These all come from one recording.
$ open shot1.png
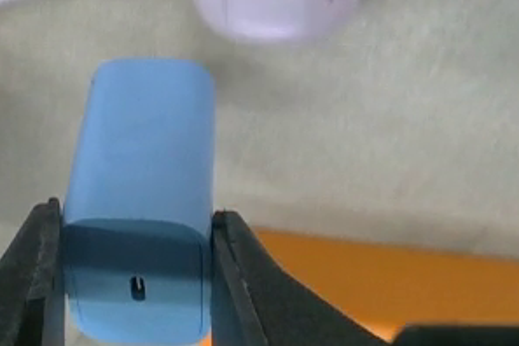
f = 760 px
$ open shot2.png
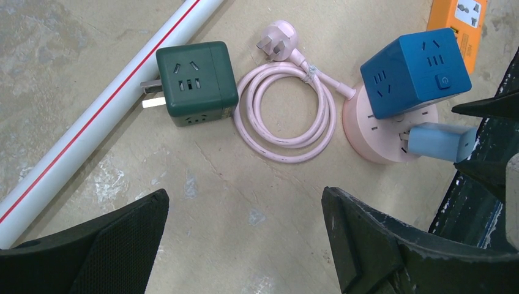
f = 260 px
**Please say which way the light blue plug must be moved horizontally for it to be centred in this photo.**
left

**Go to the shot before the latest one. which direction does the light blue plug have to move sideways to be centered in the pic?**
right

